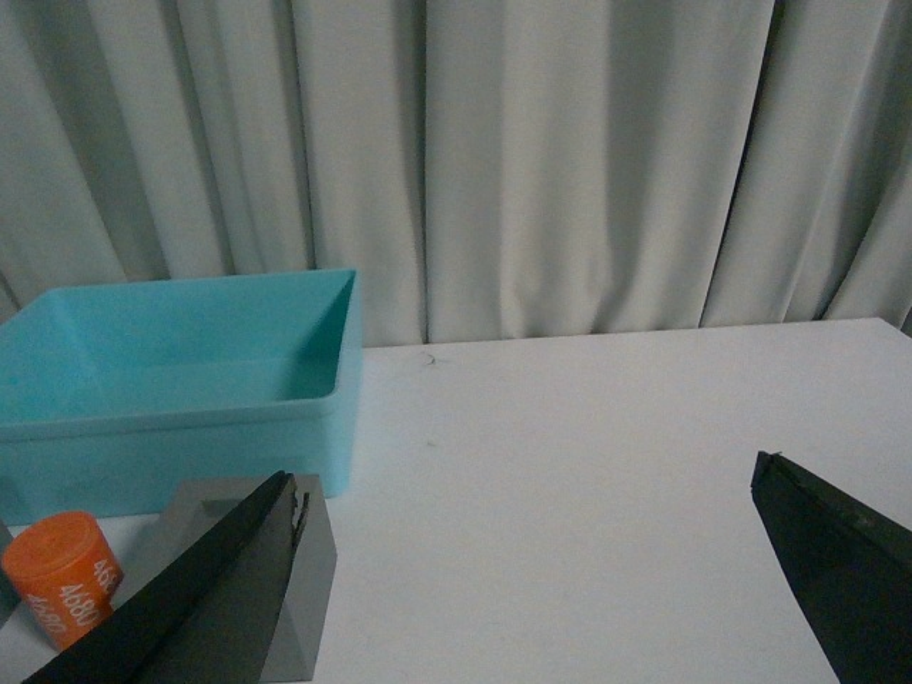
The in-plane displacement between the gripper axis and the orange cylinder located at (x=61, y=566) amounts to 22.8cm to the left and 19.2cm down.
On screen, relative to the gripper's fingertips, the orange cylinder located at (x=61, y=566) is lower.
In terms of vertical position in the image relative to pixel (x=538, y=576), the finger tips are further up.
